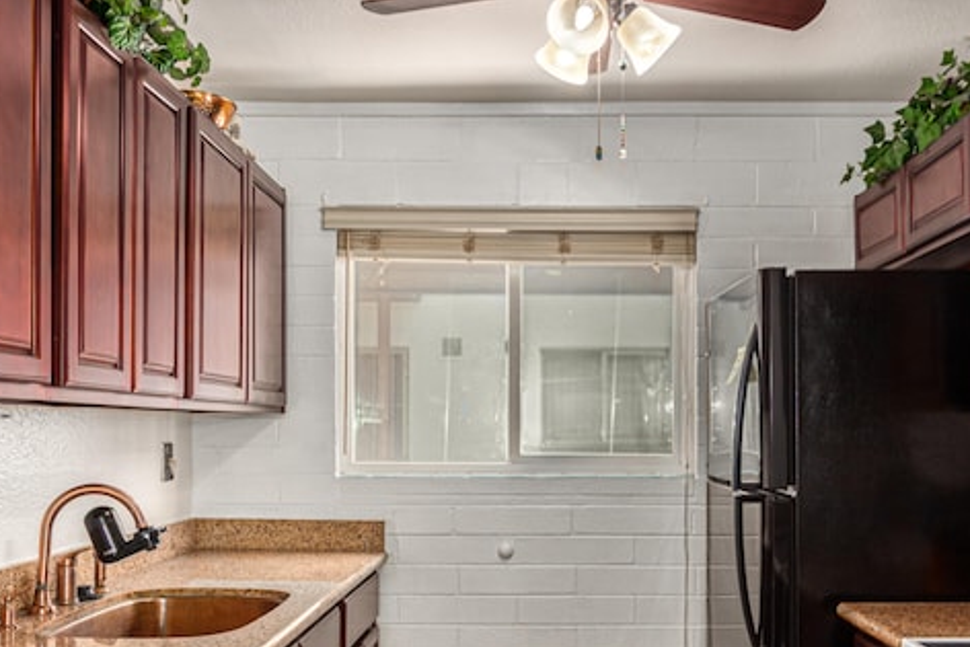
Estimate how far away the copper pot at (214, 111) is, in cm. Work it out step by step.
Opposite edges: (185, 90), (230, 128)
Physical span ≈ 16.1 cm
Apparent span = √((230 - 185)² + (128 - 90)²) = 59 px
Focal length ≈ 880 px
Depth = focal length · physical span / apparent span = 880 · 16.1 / 59 = 240.1 cm
